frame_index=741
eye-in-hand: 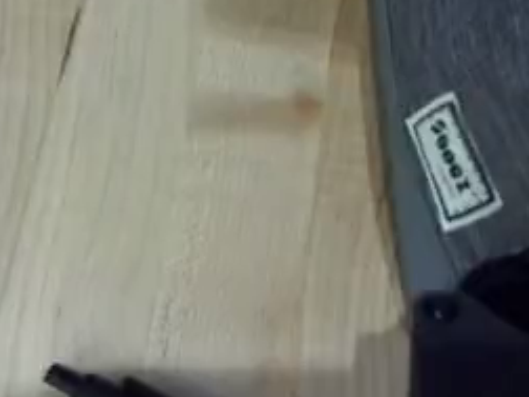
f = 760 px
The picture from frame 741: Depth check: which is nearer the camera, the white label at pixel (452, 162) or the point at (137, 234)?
the white label at pixel (452, 162)
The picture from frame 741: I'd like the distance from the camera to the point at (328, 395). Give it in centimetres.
23.8 cm
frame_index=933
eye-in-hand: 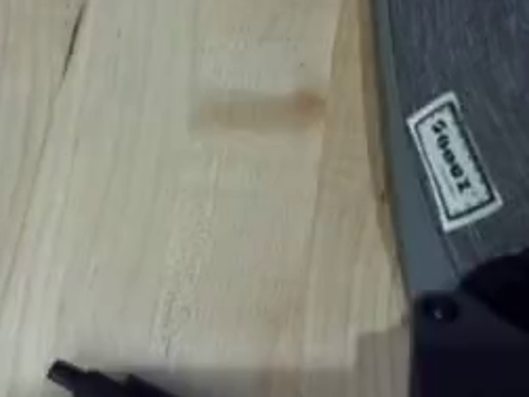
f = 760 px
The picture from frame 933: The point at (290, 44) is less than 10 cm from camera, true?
no
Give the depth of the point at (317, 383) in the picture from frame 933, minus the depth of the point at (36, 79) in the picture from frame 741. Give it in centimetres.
-3.8 cm
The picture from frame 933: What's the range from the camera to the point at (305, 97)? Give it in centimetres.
27.2 cm
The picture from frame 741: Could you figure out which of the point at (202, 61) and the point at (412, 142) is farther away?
the point at (202, 61)
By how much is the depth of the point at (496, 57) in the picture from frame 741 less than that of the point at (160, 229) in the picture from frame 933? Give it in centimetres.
5.2 cm
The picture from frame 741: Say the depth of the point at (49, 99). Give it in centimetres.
27.5 cm
